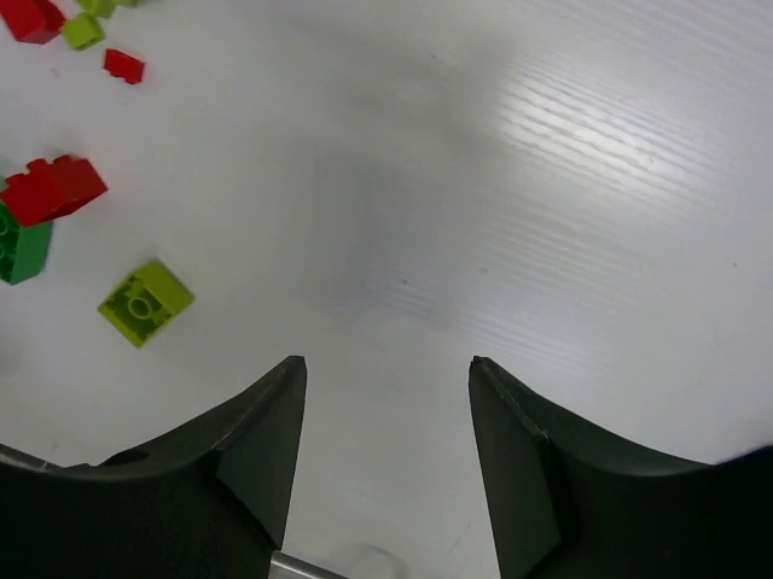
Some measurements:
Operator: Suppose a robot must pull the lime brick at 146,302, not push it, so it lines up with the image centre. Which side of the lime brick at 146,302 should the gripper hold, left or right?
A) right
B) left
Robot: A) right
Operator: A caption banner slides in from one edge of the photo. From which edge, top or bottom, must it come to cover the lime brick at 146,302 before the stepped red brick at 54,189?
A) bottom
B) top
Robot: A) bottom
